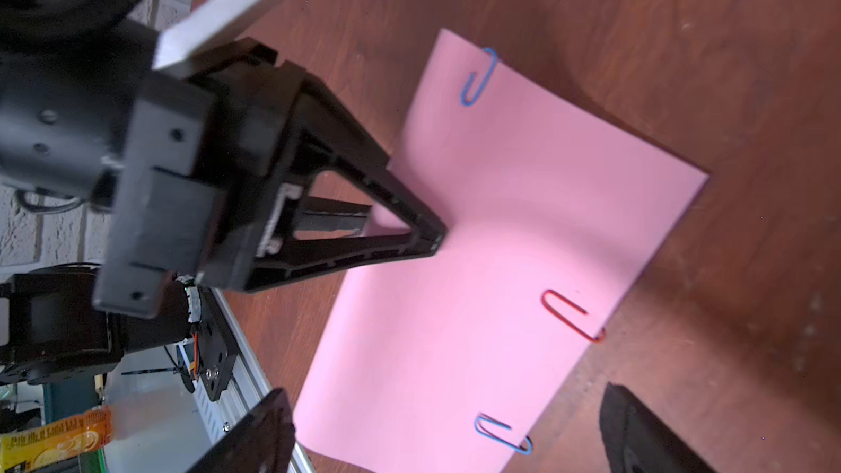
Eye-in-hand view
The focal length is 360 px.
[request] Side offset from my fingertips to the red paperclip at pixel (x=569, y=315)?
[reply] 4.9 centimeters right, approximately.
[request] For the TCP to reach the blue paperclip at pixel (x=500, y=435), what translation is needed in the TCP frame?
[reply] 2.3 centimeters right, 7.7 centimeters down and 4.3 centimeters forward from the fingertips.
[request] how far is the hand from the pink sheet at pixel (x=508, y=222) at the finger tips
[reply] I estimate 8.5 centimeters.
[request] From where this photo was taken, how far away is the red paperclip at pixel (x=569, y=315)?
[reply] 15.0 centimeters or so.
